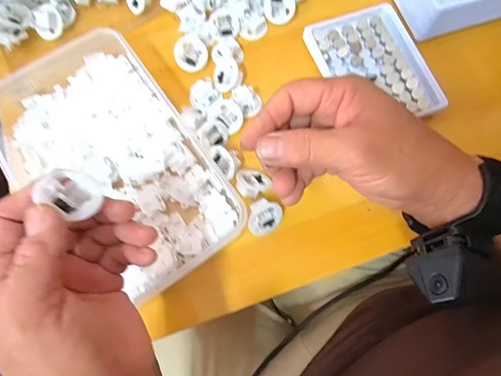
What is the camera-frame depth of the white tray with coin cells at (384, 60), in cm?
34.3
